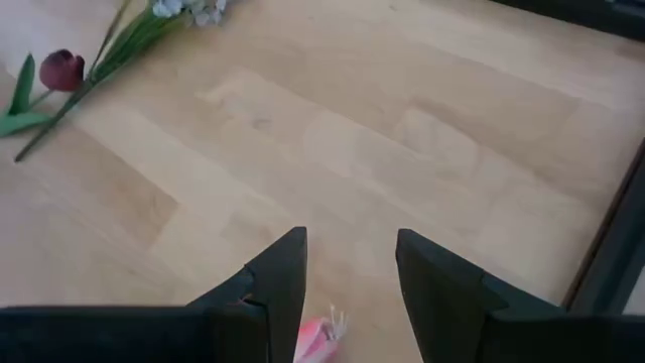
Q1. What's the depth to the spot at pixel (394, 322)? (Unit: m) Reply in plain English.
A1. From the viewpoint of this photo, the spot at pixel (394, 322) is 0.229 meters away.

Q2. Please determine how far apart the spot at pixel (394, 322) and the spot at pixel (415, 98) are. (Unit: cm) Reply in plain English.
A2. The spot at pixel (394, 322) and the spot at pixel (415, 98) are 18.1 centimeters apart.

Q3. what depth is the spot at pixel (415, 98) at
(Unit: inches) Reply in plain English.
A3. The distance between the lens and the spot at pixel (415, 98) is 11.0 inches.

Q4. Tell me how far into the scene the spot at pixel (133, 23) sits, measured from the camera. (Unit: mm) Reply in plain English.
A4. In camera coordinates, the spot at pixel (133, 23) has a depth of 354 millimeters.

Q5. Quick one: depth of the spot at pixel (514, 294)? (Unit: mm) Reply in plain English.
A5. The distance between the lens and the spot at pixel (514, 294) is 64 millimeters.

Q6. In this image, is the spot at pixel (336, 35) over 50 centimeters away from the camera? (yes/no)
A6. No

